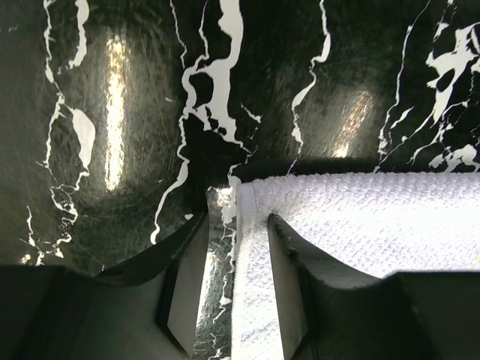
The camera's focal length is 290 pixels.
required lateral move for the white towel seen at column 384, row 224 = right
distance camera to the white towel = 157 mm
